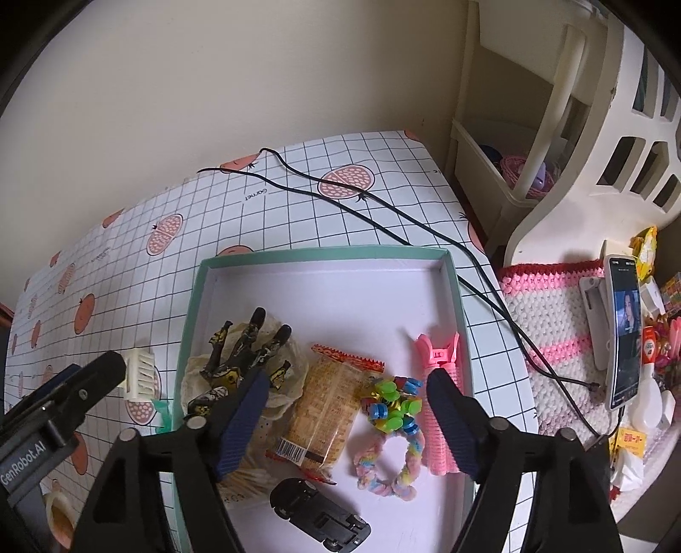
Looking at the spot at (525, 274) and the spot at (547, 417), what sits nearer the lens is the spot at (547, 417).
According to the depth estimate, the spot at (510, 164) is 315 mm from the camera.
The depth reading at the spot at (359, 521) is 132 mm.
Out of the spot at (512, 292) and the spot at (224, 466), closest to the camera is the spot at (224, 466).
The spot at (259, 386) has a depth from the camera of 100 mm.
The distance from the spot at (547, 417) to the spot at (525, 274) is 144 mm.
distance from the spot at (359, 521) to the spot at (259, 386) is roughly 129 mm
